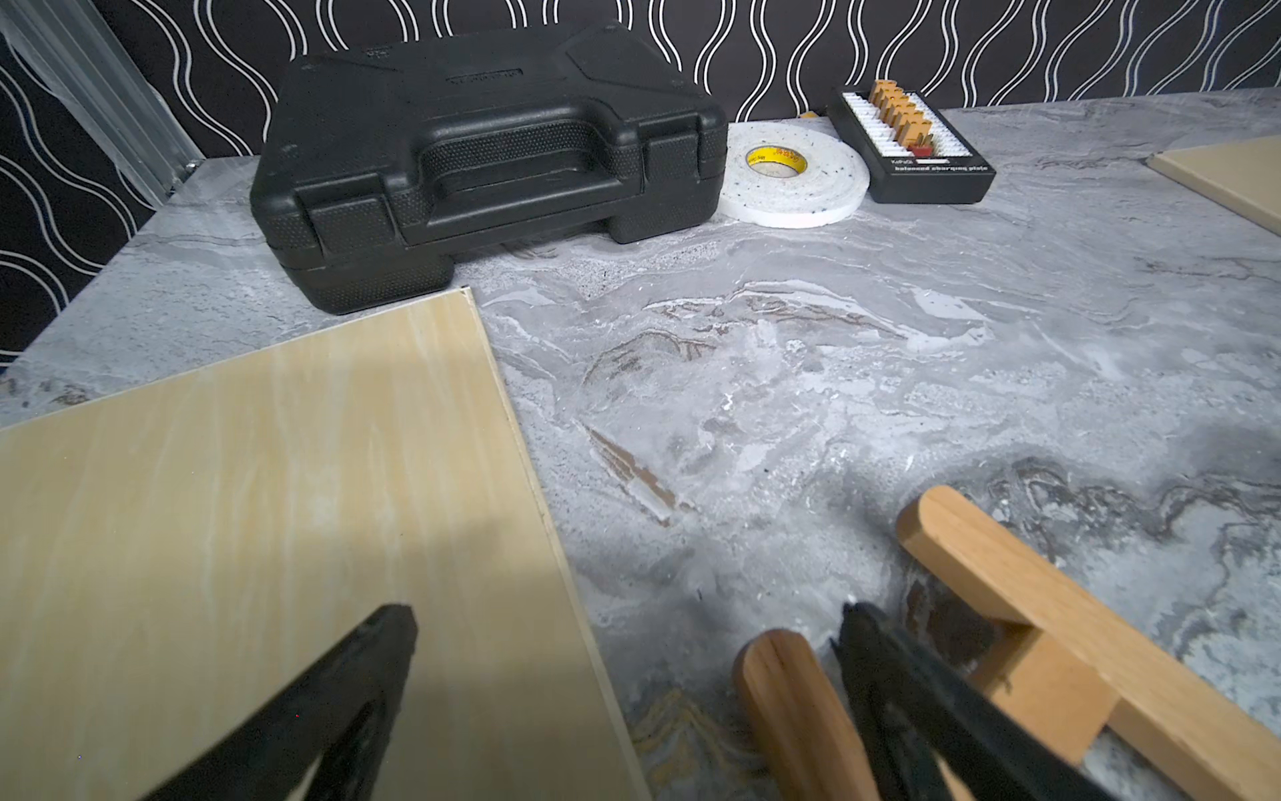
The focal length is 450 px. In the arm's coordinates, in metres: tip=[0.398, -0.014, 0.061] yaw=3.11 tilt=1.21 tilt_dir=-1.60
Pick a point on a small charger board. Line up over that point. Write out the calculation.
Small charger board: at (923, 162)
Where the gripper would land: (632, 685)
Error right in the picture ≈ 0.191 m
Error up in the picture ≈ 0.266 m
Picture right, in the arm's axes = (cos(yaw), sin(yaw)) = (cos(3.11), sin(3.11)) = (-1.000, 0.032)
Picture up, in the arm's axes = (-sin(yaw), cos(yaw)) = (-0.032, -1.000)
Move = error right × picture right + error up × picture up = 0.191 × (-1.000, 0.032) + 0.266 × (-0.032, -1.000) = (-0.200, -0.260) m
New position = tip + move = (0.398, -0.014) + (-0.200, -0.260) = (0.198, -0.274) m
Length of the move = √((-0.200)² + (-0.260)²) = 0.328 m
Lined up to begin with (within 0.02 m)? 0.328 ≥ 0.02, so no
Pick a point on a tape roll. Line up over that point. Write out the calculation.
Tape roll: at (794, 173)
Where the gripper would land: (632, 685)
Error right in the picture ≈ 0.117 m
Error up in the picture ≈ 0.289 m
Picture right, in the arm's axes = (cos(yaw), sin(yaw)) = (cos(3.11), sin(3.11)) = (-1.000, 0.032)
Picture up, in the arm's axes = (-sin(yaw), cos(yaw)) = (-0.032, -1.000)
Move = error right × picture right + error up × picture up = 0.117 × (-1.000, 0.032) + 0.289 × (-0.032, -1.000) = (-0.126, -0.285) m
New position = tip + move = (0.398, -0.014) + (-0.126, -0.285) = (0.272, -0.299) m
Length of the move = √((-0.126)² + (-0.285)²) = 0.312 m
Lined up to begin with (within 0.02 m)? 0.312 ≥ 0.02, so no
